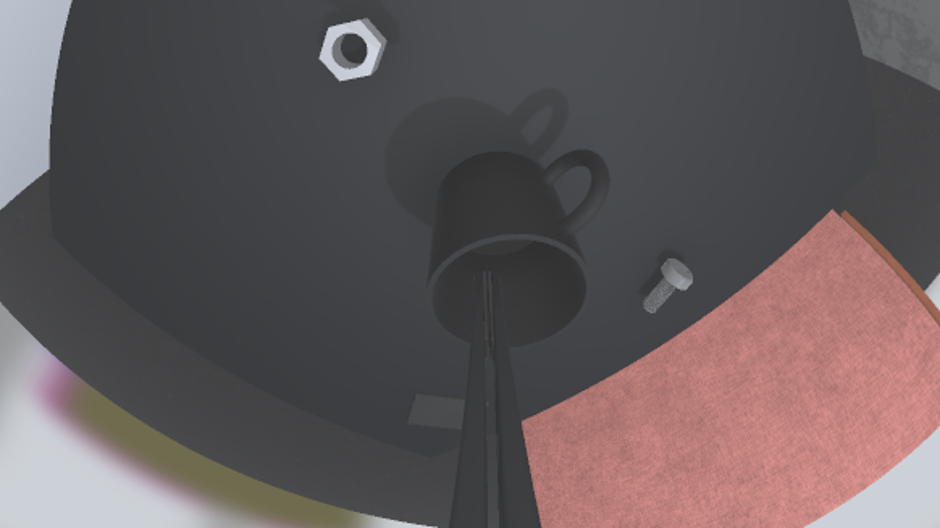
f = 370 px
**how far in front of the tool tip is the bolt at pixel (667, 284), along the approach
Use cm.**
approximately 12.3 centimeters

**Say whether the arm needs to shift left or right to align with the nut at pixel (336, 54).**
left

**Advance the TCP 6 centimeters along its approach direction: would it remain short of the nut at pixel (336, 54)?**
yes

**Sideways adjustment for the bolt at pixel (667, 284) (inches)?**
right: 6.4 inches

